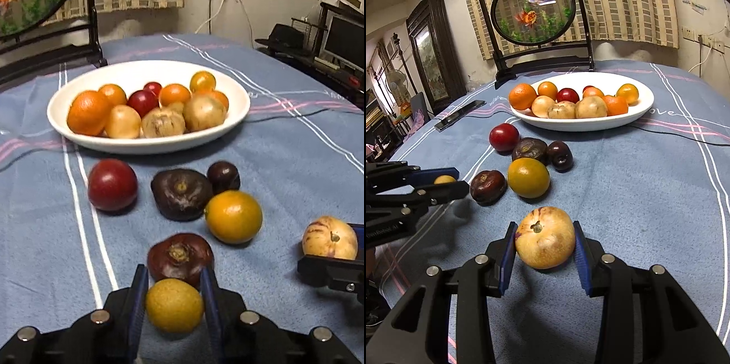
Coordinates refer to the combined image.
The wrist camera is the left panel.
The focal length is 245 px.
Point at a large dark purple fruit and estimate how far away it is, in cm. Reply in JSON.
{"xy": [182, 194], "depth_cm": 18.3}
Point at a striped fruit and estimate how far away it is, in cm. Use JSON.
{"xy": [330, 238], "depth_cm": 13.1}
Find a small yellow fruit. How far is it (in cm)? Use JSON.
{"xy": [174, 305], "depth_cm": 10.0}
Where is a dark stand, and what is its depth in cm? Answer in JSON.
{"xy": [29, 58], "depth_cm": 39.2}
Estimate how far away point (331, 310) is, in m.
0.135
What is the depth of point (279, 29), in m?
0.956
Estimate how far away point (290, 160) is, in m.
0.241
